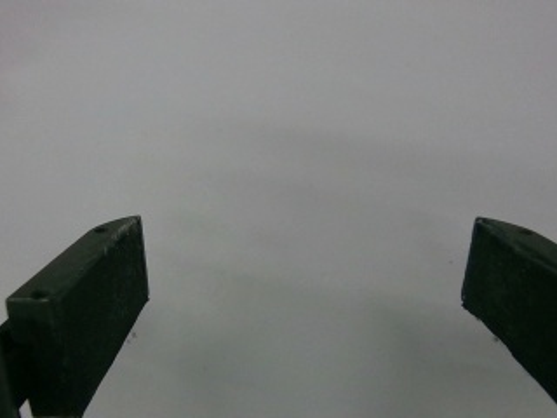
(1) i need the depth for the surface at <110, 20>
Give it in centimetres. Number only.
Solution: 19.8
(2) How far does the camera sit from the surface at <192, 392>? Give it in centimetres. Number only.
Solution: 10.2
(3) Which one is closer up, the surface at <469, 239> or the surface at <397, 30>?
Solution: surface at <469, 239>
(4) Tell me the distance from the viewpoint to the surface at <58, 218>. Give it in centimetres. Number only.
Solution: 13.1
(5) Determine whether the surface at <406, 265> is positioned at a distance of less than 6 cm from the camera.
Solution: No.
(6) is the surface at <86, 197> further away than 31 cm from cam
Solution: No.
